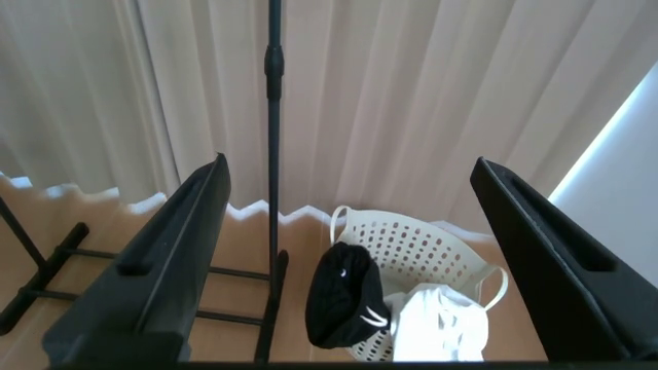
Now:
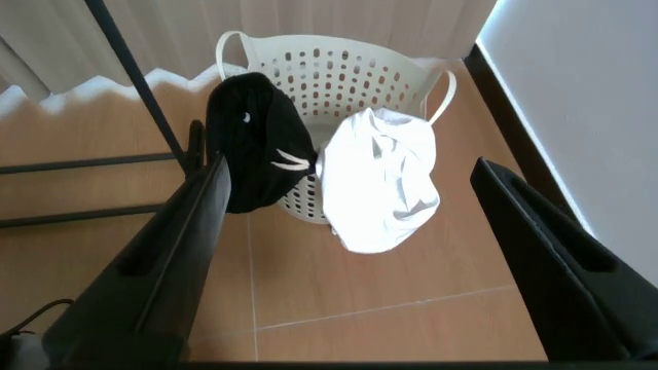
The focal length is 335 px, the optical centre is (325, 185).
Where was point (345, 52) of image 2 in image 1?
[418, 229]
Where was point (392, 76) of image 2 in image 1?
[453, 255]
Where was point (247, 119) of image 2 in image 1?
[343, 274]
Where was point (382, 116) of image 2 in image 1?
[446, 293]
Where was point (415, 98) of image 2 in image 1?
[472, 278]
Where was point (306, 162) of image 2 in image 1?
[385, 321]
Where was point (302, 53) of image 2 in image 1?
[385, 224]
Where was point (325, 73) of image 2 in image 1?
[398, 240]
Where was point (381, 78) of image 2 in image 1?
[444, 254]
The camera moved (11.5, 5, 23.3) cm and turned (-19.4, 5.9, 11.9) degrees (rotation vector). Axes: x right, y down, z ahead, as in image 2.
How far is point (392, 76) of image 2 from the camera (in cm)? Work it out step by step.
Match in image 1: (453, 255)
Lens distortion: small
With the camera's turn undone = (453, 255) rotated by (19.4, -5.9, -11.9) degrees = (414, 117)
Shift in y = 117 - 76 = 41 px
Pixels from centre = 117 - 185 = -68 px
Depth = (focal length · move down - pixels from centre · move ahead) / shift = (335 · 5 - (-68) · 23.3) / 41 = (1675 - (-1584.4)) / 41 = 3259.4 / 41 = 79.5 cm
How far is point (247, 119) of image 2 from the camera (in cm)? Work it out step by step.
Match in image 1: (343, 274)
Lens distortion: small
With the camera's turn undone = (343, 274) rotated by (19.4, -5.9, -11.9) degrees = (314, 157)
Shift in x = 314 - 247 = 67 px
Pixels from centre = 314 - 325 = -11 px
Depth = (focal length · move right - pixels from centre · move ahead) / shift = (335 · 11.5 - (-11) · 23.3) / 67 = (3852.5 - (-256.3)) / 67 = 4108.8 / 67 = 61.3 cm
